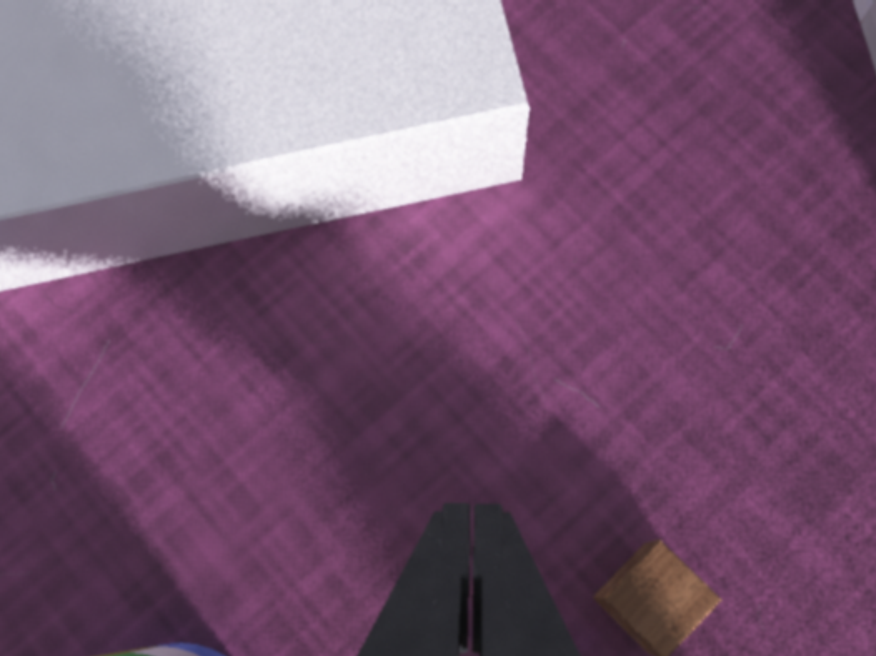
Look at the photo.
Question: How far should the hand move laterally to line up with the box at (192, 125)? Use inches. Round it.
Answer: left 3

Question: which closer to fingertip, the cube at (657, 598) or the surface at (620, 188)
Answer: cube at (657, 598)

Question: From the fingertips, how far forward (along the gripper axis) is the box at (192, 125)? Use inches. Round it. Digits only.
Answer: 2

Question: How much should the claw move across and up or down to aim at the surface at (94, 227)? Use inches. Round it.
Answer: left 4 and up 2

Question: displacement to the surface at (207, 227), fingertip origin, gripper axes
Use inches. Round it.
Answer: left 3, up 2 and forward 3

